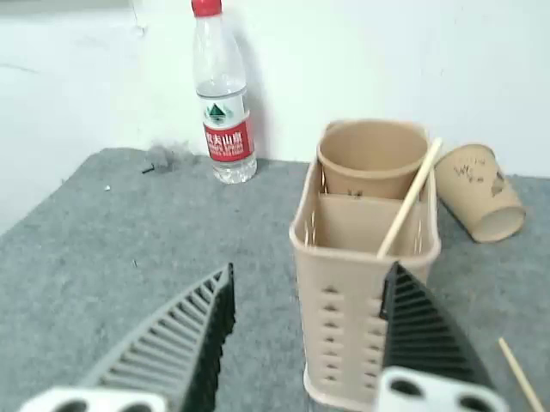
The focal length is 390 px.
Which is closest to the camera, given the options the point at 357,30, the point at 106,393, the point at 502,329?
the point at 106,393

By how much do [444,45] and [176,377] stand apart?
19.23 inches

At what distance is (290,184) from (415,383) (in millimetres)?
482

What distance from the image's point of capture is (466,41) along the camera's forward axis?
0.447m

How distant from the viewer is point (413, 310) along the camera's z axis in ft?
0.324

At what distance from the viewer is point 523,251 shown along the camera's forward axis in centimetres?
41.3

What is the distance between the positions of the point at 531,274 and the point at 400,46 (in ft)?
0.947

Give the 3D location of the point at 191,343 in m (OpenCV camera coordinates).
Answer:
(-0.017, 0.033, 0.090)

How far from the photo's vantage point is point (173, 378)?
81 millimetres

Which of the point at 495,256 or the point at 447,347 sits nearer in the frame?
the point at 447,347

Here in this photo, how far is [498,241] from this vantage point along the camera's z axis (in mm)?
425

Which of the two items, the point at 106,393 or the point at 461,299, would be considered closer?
the point at 106,393

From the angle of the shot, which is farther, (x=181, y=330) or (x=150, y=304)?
(x=150, y=304)

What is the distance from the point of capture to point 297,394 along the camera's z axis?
0.322m

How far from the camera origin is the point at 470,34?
1.449ft

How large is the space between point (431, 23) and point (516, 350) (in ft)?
1.143

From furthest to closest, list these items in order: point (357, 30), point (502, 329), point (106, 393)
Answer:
point (357, 30) → point (502, 329) → point (106, 393)

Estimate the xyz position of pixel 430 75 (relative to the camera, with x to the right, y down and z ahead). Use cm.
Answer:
(20.1, -15.5, 47.9)

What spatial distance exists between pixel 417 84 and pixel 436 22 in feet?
0.238

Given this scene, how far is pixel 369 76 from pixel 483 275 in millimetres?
271

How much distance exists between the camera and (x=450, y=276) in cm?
38.6

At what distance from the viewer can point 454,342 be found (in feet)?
0.287

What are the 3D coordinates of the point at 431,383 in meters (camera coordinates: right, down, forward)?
(0.032, 0.035, 0.074)
